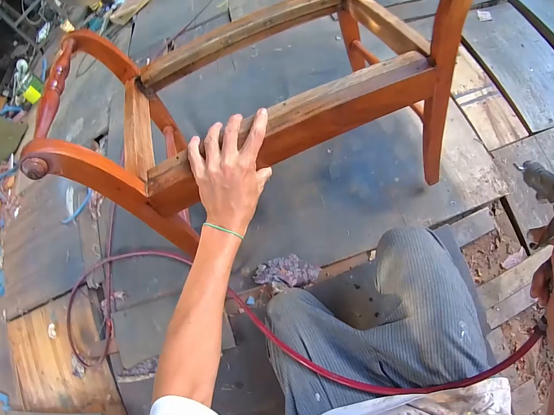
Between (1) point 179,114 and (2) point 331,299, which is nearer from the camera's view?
(2) point 331,299

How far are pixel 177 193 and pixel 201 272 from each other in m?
0.123

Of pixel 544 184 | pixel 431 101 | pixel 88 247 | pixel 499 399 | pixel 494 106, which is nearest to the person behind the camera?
pixel 544 184

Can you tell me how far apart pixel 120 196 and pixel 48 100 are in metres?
0.185

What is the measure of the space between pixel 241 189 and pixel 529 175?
33.8 centimetres

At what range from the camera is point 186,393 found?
30.9cm

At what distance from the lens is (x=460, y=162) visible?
2.578ft

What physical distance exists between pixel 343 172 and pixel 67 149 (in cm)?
68.4

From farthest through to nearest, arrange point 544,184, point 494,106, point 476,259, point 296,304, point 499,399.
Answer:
point 494,106 > point 476,259 > point 296,304 > point 499,399 > point 544,184

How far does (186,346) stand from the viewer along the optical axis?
0.331 meters

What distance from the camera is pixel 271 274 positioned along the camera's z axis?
76.6 centimetres

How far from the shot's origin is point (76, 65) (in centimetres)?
171.6

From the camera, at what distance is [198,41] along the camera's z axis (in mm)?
607

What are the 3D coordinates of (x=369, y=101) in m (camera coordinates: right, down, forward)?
(0.130, -0.151, 0.430)

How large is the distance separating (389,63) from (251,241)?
56.4 centimetres

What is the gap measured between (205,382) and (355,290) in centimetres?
47.6

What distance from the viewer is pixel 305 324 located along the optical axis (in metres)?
0.583

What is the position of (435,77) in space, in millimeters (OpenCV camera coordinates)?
(242, -204, 430)

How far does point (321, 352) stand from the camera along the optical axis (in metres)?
0.535

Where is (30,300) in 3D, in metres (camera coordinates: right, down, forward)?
(-1.066, 0.392, 1.048)

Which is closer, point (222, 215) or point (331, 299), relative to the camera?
point (222, 215)

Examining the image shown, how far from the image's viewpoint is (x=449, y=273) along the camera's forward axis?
18.05 inches

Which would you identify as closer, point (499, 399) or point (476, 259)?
point (499, 399)
